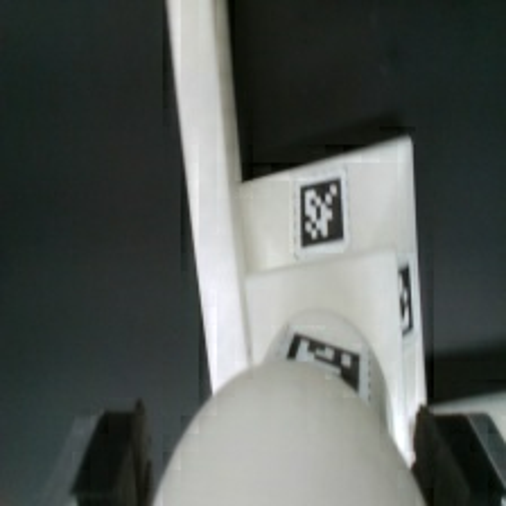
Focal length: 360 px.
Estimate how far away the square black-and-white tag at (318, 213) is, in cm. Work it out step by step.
Physical size ≈ 2.3 cm
Edges: (297, 213), (346, 213)
Size in the image = 346 − 297 = 49 px
Distance = focal length × physical size / size in the image = 360 × 2.3 / 49 = 16.9 cm
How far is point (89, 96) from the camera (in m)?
0.20
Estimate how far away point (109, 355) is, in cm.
22.5
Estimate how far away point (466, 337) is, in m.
0.19
